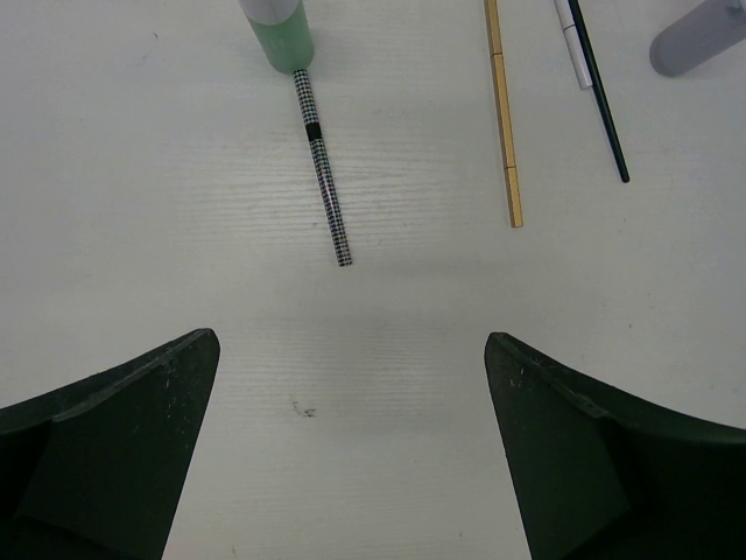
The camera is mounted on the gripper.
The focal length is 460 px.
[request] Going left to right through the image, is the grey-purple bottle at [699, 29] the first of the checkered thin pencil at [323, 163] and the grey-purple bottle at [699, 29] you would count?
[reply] no
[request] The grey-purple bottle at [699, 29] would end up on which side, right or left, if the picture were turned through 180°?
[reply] left
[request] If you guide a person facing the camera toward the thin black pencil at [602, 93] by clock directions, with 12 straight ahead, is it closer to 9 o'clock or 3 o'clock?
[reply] 9 o'clock
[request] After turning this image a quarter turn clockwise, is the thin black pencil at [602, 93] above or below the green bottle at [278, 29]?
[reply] below
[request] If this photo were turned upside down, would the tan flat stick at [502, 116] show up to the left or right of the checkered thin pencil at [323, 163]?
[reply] left
